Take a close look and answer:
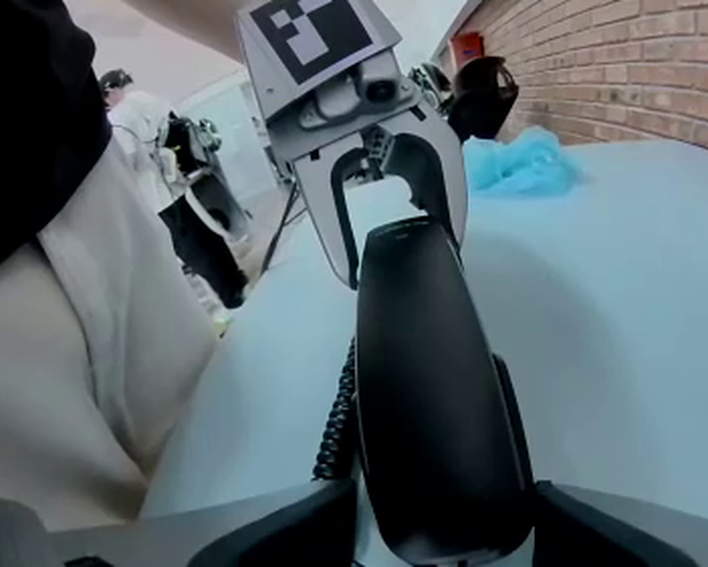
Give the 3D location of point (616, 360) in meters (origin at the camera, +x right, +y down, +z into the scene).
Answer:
(0.132, 0.036, 0.116)

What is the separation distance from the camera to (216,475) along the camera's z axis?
0.16 meters

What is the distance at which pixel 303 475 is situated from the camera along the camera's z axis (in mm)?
139

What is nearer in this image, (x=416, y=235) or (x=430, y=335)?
(x=430, y=335)

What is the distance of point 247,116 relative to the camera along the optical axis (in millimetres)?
4858

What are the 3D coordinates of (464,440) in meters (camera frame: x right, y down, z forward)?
(0.035, 0.052, 0.088)

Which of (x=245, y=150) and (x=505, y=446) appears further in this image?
(x=245, y=150)

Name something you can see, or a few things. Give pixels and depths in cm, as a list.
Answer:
- handset (428, 394): 10.0 cm

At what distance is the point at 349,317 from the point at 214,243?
1998 mm

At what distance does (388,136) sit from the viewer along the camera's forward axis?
208mm

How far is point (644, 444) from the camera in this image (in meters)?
0.08

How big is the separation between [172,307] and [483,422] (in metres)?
0.25

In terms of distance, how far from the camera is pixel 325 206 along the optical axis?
0.678ft

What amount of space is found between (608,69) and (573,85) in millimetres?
223

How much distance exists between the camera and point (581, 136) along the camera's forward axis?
0.84 m

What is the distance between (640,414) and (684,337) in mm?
66

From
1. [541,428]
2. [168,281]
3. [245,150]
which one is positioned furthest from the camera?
[245,150]

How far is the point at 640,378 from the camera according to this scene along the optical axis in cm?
10.1
